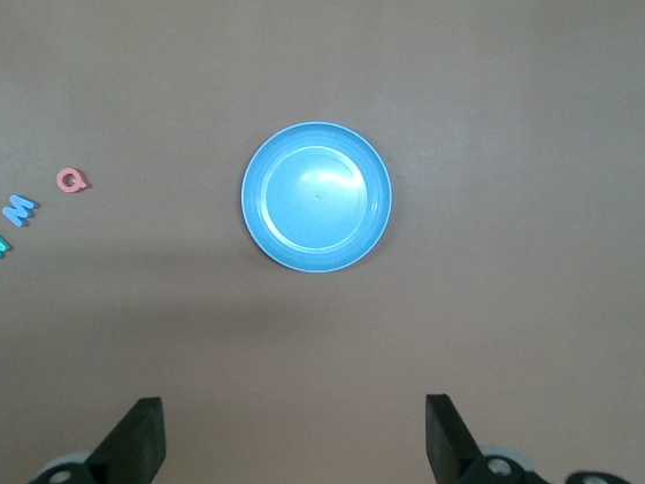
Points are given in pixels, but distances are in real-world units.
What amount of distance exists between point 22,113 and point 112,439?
0.62 metres

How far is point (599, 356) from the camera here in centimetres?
64.0

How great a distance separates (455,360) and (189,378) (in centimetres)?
38.0

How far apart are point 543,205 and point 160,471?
663 millimetres

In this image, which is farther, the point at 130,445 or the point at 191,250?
the point at 191,250

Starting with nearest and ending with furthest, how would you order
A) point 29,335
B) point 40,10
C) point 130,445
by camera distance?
point 130,445 → point 40,10 → point 29,335

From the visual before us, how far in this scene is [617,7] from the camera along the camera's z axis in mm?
591

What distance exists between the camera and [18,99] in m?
0.59

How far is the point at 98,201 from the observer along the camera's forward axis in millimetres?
603

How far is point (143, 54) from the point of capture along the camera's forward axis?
58.6 centimetres

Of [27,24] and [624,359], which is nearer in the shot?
[27,24]

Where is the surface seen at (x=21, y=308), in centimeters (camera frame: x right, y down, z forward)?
(-41.8, 9.2, 61.5)

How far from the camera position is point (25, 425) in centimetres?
62.8

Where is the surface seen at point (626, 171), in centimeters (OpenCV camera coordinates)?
(42.5, -9.8, 61.3)

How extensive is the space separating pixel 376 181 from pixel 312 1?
252 millimetres

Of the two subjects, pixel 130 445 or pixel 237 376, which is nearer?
pixel 130 445

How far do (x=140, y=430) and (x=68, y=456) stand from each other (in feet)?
2.11

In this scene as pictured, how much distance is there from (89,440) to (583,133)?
81.8cm

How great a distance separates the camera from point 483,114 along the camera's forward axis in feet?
1.98

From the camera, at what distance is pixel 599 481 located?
0.312 ft

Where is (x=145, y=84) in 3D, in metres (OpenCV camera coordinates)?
(-0.236, -0.210, 0.590)

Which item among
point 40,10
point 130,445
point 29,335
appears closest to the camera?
point 130,445

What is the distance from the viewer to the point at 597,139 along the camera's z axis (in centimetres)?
60.8
